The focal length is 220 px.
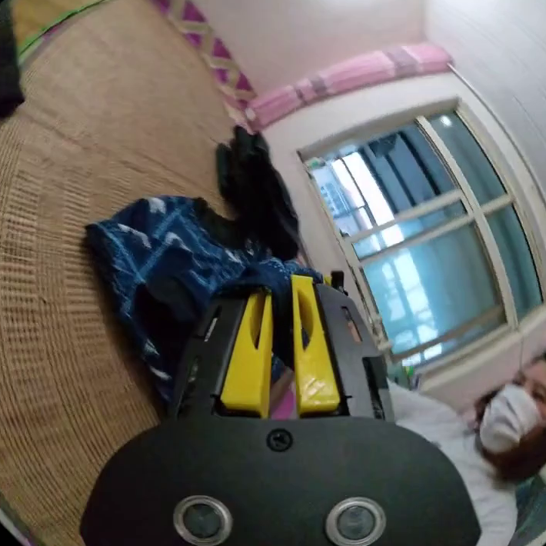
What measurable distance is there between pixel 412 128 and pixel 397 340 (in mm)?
2048

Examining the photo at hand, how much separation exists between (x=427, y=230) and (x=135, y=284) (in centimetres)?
190.6

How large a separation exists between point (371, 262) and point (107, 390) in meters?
1.748

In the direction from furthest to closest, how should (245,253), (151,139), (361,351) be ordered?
(245,253)
(151,139)
(361,351)

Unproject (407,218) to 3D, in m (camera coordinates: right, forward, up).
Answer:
(1.096, 1.527, 0.453)

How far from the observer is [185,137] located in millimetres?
567

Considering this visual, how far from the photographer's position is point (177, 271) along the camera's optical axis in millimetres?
346

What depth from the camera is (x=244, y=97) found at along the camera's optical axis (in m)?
1.726

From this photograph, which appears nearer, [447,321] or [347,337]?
[347,337]

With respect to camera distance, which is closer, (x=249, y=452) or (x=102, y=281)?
(x=249, y=452)

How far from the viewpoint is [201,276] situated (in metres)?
0.386

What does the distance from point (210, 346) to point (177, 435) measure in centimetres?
3.6

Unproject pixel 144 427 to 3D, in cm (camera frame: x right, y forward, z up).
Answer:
(-15.8, 19.7, -18.5)

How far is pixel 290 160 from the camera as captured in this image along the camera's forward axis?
5.633ft

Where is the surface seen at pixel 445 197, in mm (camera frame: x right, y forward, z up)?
(1436, 1394, 642)

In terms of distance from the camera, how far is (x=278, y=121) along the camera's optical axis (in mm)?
1788

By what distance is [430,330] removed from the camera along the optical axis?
56.54 inches

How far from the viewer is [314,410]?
60 mm

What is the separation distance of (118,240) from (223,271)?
10.01 inches

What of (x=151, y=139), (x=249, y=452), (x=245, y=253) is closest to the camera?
(x=249, y=452)

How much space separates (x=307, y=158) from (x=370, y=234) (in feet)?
2.901

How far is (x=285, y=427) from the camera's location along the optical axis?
0.048 meters
